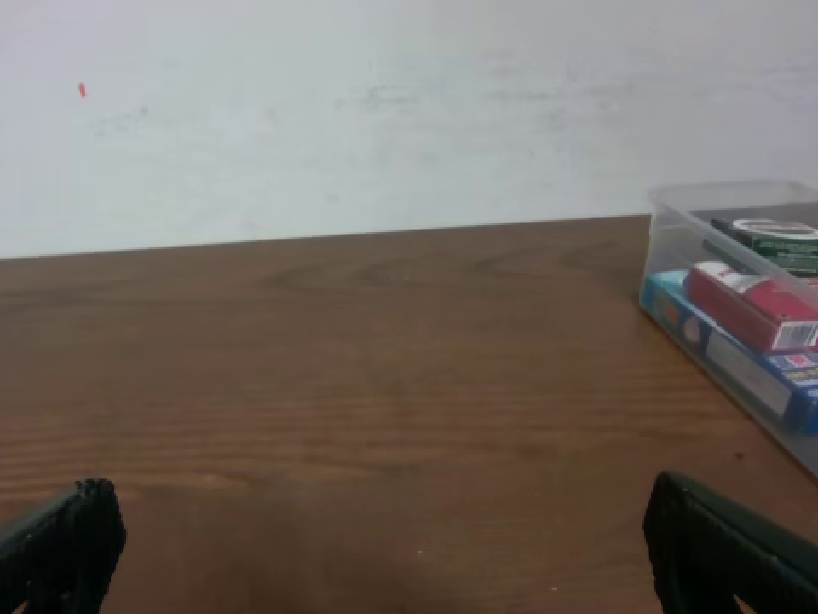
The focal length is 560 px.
Q1. Tell me how much farther the gripper must advance to line up with the red pack located at (762, 314).
A. 0.513 metres
B. 0.241 metres
A1. B.

Q2. Lateral offset direction of the red pack located at (762, 314) relative to the TCP: left or right?
A. right
B. left
A2. A.

